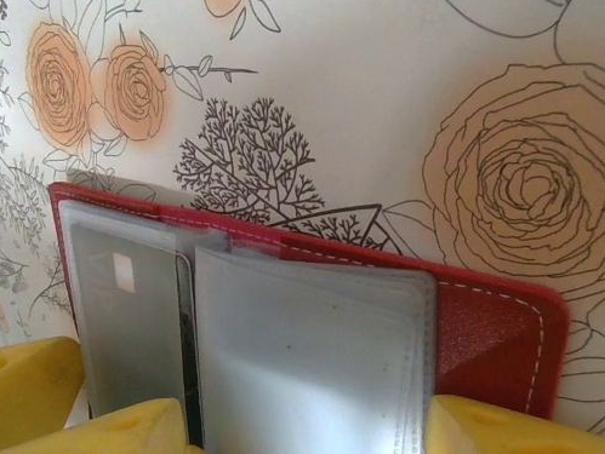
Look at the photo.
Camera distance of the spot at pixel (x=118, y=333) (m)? 0.148 m.
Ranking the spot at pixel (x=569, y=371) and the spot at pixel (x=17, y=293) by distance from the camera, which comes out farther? The spot at pixel (x=17, y=293).
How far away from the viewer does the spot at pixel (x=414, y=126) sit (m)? 0.087 m.
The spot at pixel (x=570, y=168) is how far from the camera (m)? 0.073 m.
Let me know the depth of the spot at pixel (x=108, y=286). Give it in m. 0.145 m.
